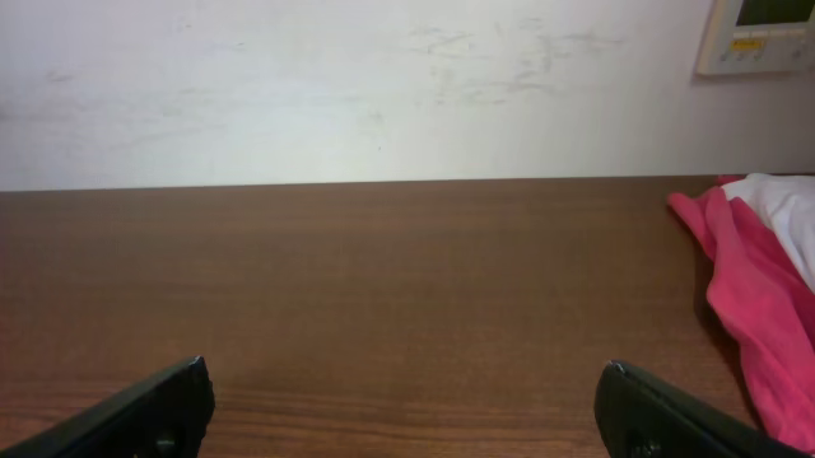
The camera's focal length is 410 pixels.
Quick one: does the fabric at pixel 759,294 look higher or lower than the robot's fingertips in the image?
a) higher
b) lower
a
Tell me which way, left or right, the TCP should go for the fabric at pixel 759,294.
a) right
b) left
a
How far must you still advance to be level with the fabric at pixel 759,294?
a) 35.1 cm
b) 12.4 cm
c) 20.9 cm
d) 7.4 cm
c
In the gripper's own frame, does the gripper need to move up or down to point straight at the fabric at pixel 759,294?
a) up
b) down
b
